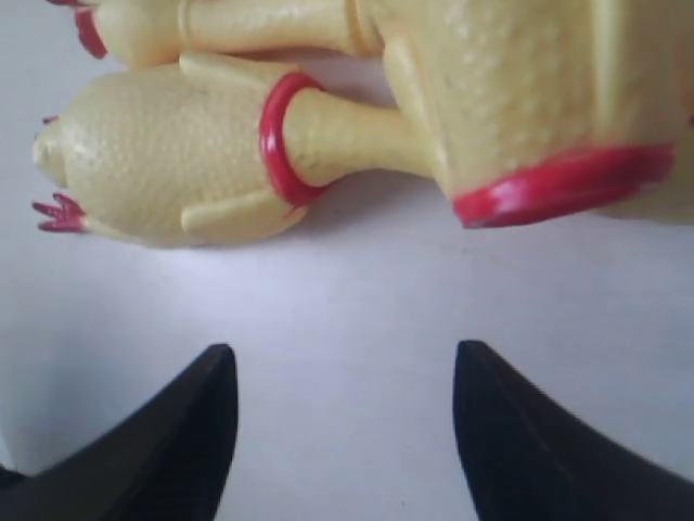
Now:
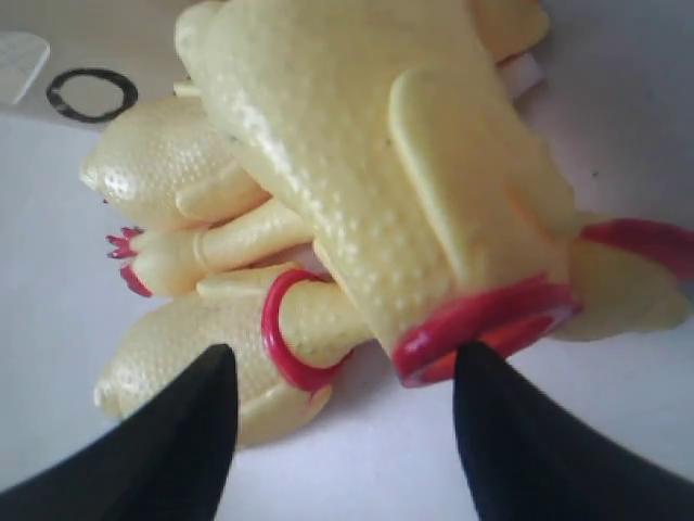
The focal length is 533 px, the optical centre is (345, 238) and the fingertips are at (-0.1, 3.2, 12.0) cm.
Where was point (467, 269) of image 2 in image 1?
[613, 117]
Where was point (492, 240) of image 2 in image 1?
[649, 92]
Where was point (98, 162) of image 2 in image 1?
out of view
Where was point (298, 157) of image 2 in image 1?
out of view
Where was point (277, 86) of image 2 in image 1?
out of view
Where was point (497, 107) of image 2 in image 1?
out of view
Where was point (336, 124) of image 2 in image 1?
out of view
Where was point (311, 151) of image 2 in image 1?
out of view
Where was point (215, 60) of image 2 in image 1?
out of view
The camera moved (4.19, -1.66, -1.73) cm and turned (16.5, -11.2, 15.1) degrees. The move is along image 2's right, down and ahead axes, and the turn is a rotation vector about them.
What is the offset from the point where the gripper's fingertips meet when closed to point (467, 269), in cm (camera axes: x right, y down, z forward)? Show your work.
Match in image 1: (613, 117)
Lens distortion: small
Corrected for the turn = (613, 117) rotated by (-16.5, 11.2, -15.1) degrees = (717, 182)
Disparity in x = 717 - 467 = 250 px
Pixels from centre = 717 - 345 = 372 px
Depth = (focal length × move right - pixels from centre × move ahead) / disparity = (533 × 4.19 - 372 × (-1.73)) / 250 = (2233.27 - (-643.56)) / 250 = 2876.83 / 250 = 11.5 cm
Right of the camera = (x - centre x) × depth / focal length = (467 - 345) × 11.5 / 533 = 2.6 cm
Down from the camera = (y - centre y) × depth / focal length = (269 - 238) × 11.5 / 533 = 0.7 cm
From the fingertips = (right, down, depth) - fingertips = (2.6, 0.7, 11.5) - (-0.1, 3.2, 12.0) = (2.7, -2.5, -0.5) cm
Between the fingers? no
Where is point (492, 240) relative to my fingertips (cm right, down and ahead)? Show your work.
Match in image 1: (649, 92)
Lens distortion: small
Corrected for the turn = (649, 92) rotated by (-16.5, 11.2, -15.1) degrees = (746, 146)
Disparity in x = 746 - 492 = 254 px
Pixels from centre = 746 - 345 = 401 px
Depth = (focal length × move right - pixels from centre × move ahead) / disparity = (533 × 4.19 - 401 × (-1.73)) / 254 = (2233.27 - (-693.73)) / 254 = 2927 / 254 = 11.5 cm
Right of the camera = (x - centre x) × depth / focal length = (492 - 345) × 11.5 / 533 = 3.2 cm
Down from the camera = (y - centre y) × depth / focal length = (240 - 238) × 11.5 / 533 = 0.0 cm
From the fingertips = (right, down, depth) - fingertips = (3.2, 0.0, 11.5) - (-0.1, 3.2, 12.0) = (3.3, -3.2, -0.5) cm
Between the fingers? no
